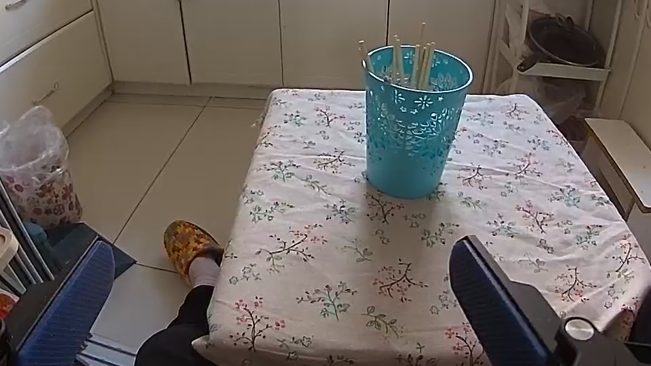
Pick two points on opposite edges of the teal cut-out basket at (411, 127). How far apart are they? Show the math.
Physical size ≈ 10.7 cm
Opposite edges: (366, 120), (457, 127)
Size in the image = √((457 - 366)² + (127 - 120)²) = 91 px
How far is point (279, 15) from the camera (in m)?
1.406
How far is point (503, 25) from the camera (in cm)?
122.1
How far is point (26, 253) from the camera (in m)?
0.585
